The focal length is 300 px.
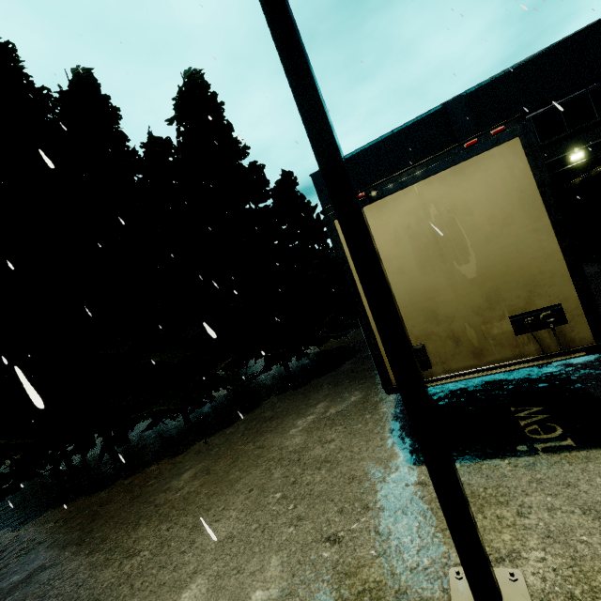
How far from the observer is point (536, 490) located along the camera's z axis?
3.01 meters

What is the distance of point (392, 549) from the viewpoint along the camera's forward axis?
2.92 m

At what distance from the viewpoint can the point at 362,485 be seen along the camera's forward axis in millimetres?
4012

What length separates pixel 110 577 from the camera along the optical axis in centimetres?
397

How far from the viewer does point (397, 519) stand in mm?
3252

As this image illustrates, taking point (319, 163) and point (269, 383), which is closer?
point (319, 163)

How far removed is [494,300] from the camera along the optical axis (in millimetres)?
3330

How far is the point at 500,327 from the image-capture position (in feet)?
11.0

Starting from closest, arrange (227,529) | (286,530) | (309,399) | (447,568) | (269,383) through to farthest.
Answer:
(447,568) < (286,530) < (227,529) < (309,399) < (269,383)

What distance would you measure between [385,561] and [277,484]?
90.3 inches

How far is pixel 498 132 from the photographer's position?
316 centimetres

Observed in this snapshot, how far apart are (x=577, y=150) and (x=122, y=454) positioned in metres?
22.8

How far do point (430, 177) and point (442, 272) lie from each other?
3.58 feet

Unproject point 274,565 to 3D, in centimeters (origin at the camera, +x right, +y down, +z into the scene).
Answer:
(-28, 284, 322)

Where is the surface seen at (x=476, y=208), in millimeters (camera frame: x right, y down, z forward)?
(1931, -1014, 3295)

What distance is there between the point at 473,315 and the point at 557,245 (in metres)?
1.05

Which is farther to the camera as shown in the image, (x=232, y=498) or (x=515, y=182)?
(x=232, y=498)

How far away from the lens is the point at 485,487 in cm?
326

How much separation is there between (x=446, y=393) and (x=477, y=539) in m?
4.04

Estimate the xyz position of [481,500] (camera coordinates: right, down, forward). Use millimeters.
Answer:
(1874, 2078, 3115)

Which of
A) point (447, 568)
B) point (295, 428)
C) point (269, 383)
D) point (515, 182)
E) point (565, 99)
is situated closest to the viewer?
point (447, 568)

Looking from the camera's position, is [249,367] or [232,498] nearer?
[232,498]

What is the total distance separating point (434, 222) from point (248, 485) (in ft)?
16.2
